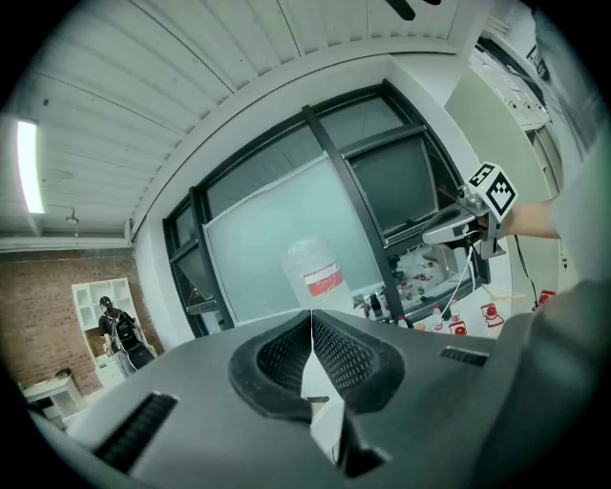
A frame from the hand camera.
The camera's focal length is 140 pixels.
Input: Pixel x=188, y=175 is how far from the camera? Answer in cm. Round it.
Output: about 136cm
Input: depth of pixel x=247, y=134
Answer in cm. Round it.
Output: about 123cm
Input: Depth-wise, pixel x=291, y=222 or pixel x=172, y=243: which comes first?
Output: pixel x=291, y=222
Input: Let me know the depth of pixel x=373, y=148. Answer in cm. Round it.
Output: about 103cm
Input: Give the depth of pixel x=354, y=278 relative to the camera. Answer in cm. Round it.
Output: about 116cm
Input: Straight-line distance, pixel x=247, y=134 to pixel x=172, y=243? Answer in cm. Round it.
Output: about 195cm
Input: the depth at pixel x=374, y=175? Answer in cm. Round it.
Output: about 116cm
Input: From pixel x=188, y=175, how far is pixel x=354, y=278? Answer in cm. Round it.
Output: about 216cm
